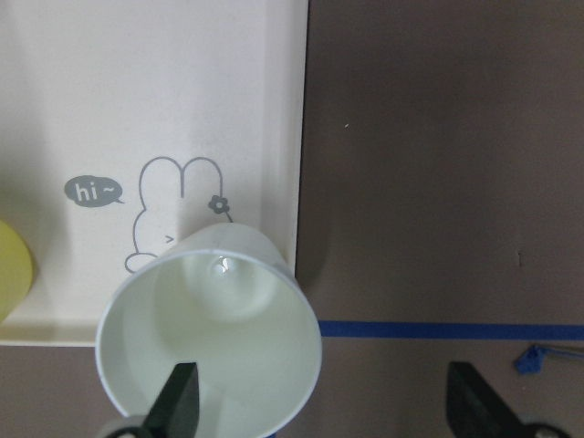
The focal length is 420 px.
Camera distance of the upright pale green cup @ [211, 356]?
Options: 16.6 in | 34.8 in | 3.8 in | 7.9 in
7.9 in

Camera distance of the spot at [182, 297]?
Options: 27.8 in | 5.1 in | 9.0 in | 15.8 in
9.0 in

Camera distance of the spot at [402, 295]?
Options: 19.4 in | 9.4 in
9.4 in

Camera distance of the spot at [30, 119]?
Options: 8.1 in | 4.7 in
8.1 in

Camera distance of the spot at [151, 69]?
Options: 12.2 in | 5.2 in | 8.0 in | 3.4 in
8.0 in

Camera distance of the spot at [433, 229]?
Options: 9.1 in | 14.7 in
9.1 in

